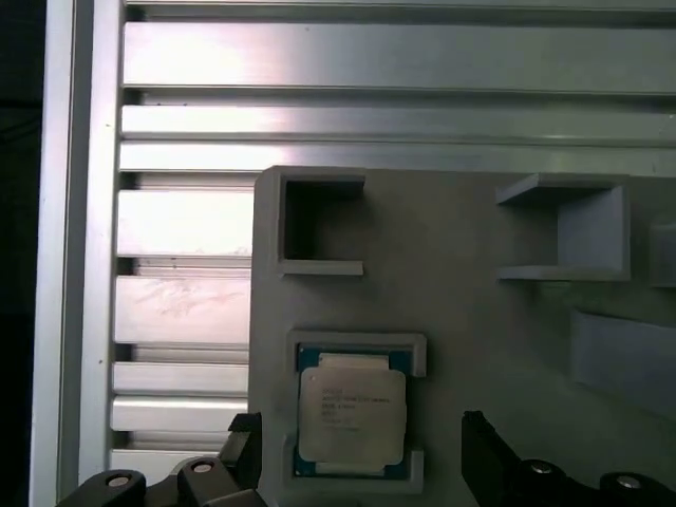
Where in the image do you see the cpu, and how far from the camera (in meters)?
[351, 410], 0.168 meters

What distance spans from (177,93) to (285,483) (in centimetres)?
18.1

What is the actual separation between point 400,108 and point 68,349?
190 mm

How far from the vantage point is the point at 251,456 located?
0.128 metres

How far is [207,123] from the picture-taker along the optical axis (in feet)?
0.642

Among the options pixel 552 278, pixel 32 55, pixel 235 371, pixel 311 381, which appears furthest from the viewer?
pixel 32 55

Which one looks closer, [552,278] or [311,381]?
[552,278]

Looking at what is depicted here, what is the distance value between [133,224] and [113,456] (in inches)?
4.22

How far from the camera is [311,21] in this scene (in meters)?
0.197

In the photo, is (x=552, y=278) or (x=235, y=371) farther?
(x=235, y=371)

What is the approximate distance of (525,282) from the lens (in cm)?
18.4

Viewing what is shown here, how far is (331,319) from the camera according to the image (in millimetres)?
184

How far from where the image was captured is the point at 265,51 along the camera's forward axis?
7.70 inches

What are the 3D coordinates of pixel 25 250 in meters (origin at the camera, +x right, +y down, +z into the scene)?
(-0.771, -0.018, 1.031)

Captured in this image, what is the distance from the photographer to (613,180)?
0.481 ft

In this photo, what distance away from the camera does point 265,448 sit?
0.179 meters

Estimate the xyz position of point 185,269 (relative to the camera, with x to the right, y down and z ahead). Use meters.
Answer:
(-0.070, 0.006, 0.195)

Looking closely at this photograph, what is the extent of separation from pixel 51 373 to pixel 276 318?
0.356ft
